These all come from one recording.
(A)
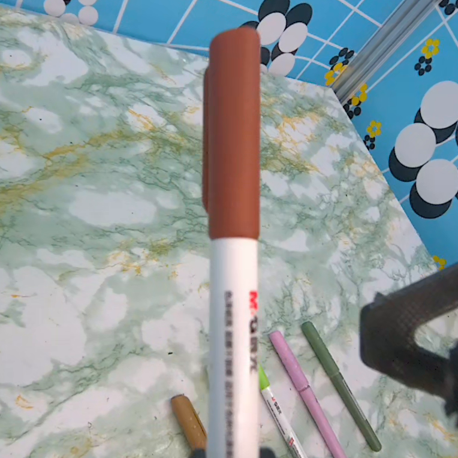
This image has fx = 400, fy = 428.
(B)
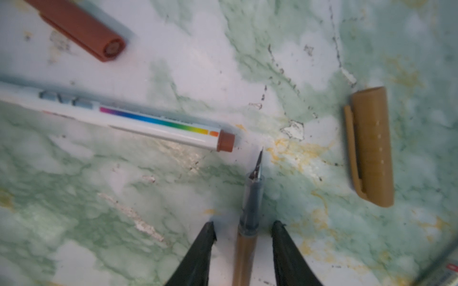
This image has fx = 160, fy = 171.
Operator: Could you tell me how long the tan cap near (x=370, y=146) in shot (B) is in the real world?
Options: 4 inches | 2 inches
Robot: 2 inches
